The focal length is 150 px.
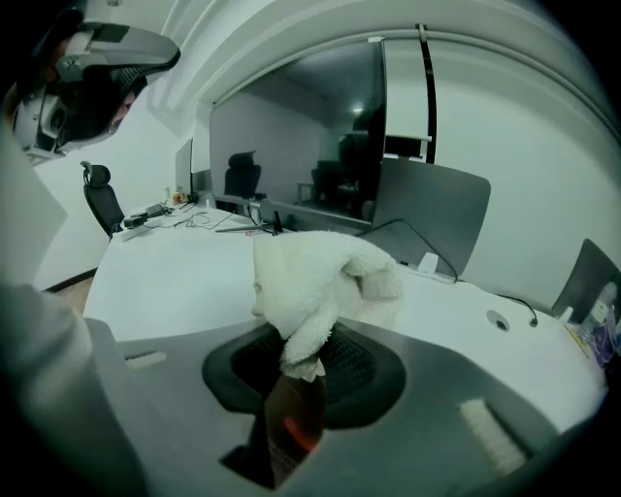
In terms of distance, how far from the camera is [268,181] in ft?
1.070

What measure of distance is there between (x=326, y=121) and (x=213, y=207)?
2.795 ft

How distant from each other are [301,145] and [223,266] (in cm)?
29.3

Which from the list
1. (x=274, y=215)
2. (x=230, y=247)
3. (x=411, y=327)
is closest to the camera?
(x=411, y=327)

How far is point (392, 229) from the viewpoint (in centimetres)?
31.6

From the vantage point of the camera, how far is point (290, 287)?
8.6 cm

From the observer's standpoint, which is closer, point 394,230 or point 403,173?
point 403,173

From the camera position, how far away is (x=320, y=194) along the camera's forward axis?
270mm

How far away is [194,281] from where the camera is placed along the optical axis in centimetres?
22.8

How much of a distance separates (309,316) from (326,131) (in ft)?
0.912

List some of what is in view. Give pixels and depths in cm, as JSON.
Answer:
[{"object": "white cloth", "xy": [315, 273], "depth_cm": 8.8}]

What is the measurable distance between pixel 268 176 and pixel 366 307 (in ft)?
1.100

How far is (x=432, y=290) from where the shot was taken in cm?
24.9

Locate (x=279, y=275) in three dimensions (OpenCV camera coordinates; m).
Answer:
(-0.020, 0.019, 0.090)

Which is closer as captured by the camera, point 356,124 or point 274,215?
point 356,124

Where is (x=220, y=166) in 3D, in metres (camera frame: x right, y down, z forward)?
(-0.307, -0.268, 0.414)

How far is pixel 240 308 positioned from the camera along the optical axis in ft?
0.633

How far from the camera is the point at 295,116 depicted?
23.1 cm
